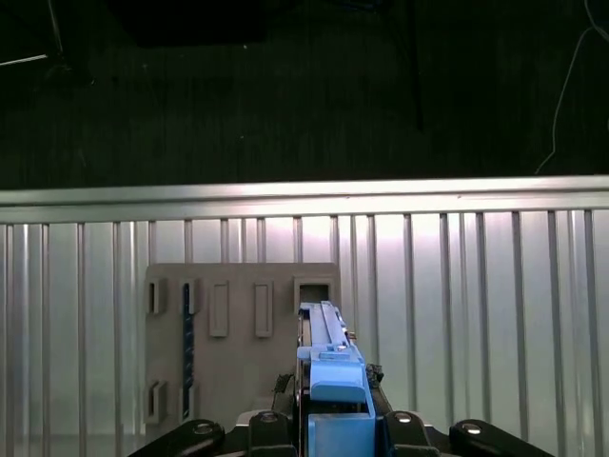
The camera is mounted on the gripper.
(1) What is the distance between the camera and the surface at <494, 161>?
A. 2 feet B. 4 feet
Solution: B
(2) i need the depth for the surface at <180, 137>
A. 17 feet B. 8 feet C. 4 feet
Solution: C
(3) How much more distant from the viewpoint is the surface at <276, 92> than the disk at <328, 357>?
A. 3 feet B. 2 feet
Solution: A
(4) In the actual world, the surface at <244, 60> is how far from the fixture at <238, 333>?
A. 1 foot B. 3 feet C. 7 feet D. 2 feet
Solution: B
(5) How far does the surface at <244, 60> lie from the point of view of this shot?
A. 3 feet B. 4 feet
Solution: B
